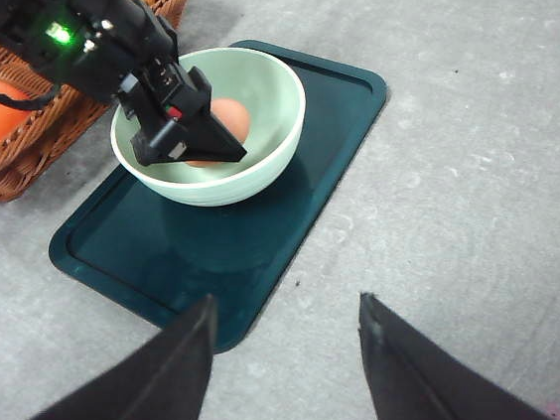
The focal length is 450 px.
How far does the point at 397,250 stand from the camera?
0.302 m

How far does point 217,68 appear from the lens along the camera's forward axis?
1.120 ft

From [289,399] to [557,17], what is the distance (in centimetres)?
41.2

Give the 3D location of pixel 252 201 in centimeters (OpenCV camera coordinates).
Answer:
(-2.0, -0.7, 33.2)

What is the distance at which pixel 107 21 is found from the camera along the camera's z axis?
0.222m

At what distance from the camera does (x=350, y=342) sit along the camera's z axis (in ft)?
0.896

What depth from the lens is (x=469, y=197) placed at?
0.319m

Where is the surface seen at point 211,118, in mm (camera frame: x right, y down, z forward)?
(-42, -57, 277)

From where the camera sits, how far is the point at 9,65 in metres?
0.450

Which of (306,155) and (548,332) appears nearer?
(548,332)

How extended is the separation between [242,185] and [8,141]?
6.63 inches

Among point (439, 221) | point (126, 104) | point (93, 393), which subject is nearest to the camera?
point (93, 393)

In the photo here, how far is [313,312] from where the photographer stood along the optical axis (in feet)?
0.937

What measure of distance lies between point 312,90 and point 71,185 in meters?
0.214

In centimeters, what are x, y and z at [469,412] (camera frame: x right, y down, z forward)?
(3.0, 3.2, 7.1)

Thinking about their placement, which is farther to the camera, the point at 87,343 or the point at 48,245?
the point at 48,245

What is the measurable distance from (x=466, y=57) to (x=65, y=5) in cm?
32.6

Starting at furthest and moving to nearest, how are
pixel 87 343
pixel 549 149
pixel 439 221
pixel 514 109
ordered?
pixel 514 109
pixel 549 149
pixel 439 221
pixel 87 343

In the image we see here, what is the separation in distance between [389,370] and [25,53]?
22.4cm

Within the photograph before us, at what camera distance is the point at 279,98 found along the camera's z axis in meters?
0.328

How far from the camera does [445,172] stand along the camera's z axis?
0.332 metres

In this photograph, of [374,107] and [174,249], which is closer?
[174,249]

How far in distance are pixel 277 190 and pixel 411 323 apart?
0.132 m
